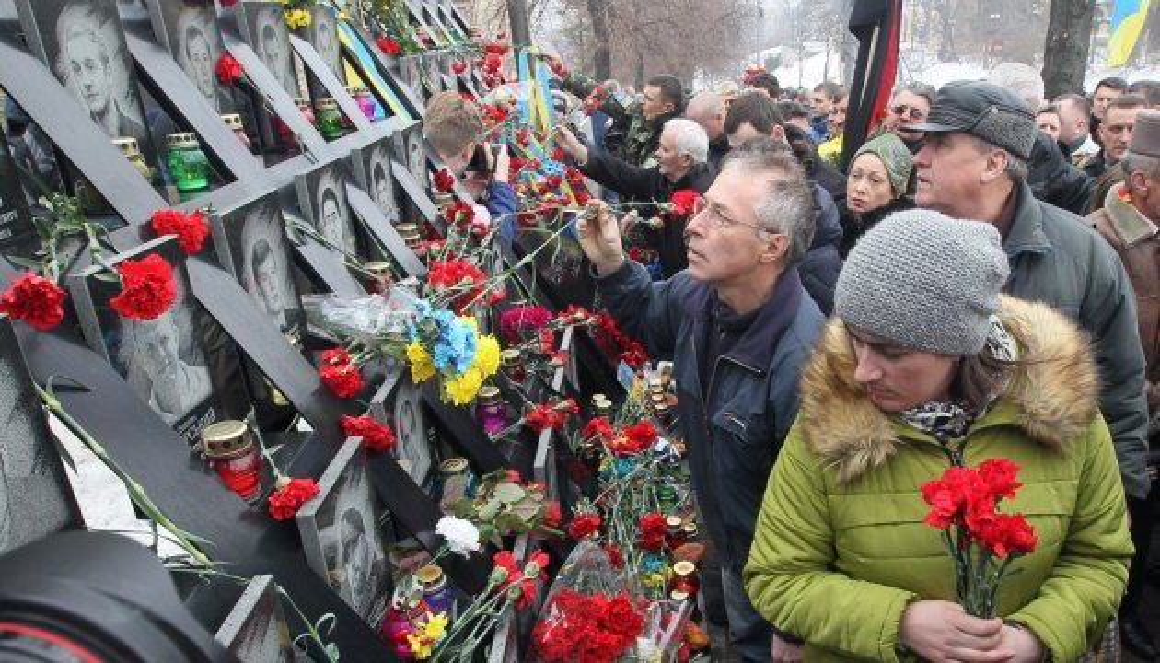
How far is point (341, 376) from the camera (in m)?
2.13
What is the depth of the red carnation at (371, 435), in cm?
202.0
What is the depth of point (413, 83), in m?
4.89
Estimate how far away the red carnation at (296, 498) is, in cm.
167.1
